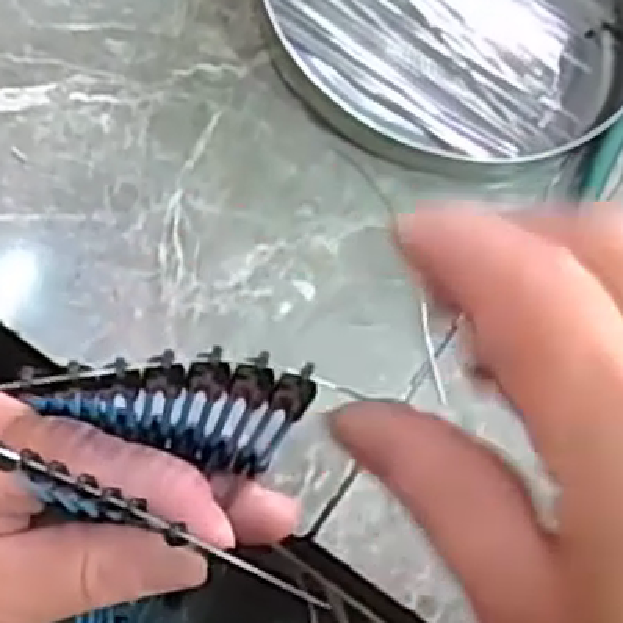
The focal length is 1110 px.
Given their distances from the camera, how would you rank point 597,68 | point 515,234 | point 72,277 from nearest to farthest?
point 515,234 < point 72,277 < point 597,68

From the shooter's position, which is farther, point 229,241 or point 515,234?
point 229,241

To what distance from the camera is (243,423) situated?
26.5cm

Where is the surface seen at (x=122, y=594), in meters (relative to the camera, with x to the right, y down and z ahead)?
(-0.044, 0.066, 0.255)

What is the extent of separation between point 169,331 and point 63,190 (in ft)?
0.19

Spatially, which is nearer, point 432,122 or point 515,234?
point 515,234

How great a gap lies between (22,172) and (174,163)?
0.05 metres

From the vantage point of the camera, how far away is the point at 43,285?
1.191ft

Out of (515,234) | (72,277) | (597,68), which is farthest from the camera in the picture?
(597,68)

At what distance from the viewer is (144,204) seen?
373 millimetres

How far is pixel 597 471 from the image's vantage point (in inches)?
6.43

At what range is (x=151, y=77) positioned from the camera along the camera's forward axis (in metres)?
0.38

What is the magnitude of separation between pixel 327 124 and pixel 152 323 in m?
0.09

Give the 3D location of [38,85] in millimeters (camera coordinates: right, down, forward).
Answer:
(-93, -76, 375)

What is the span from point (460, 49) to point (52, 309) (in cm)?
16.7

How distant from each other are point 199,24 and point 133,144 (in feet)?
0.16

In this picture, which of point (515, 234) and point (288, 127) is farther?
point (288, 127)

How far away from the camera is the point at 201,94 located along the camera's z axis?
38.3cm

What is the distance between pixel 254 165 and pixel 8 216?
85 millimetres

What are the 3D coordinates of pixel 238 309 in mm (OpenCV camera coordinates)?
(-25, -1, 372)

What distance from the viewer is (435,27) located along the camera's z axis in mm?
396

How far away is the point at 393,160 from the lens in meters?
0.39

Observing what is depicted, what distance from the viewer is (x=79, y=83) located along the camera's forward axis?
0.38 meters
